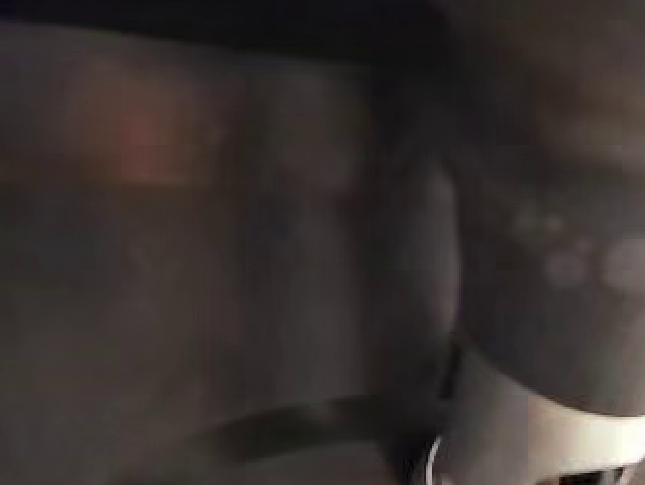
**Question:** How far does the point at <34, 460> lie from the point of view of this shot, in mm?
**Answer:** 104

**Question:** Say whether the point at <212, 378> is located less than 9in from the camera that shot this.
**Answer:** Yes.

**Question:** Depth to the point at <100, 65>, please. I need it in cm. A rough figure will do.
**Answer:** 11

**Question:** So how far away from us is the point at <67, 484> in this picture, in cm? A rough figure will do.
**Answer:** 10

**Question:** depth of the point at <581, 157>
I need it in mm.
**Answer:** 60

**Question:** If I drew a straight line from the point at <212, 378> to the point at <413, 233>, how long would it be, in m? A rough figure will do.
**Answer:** 0.05

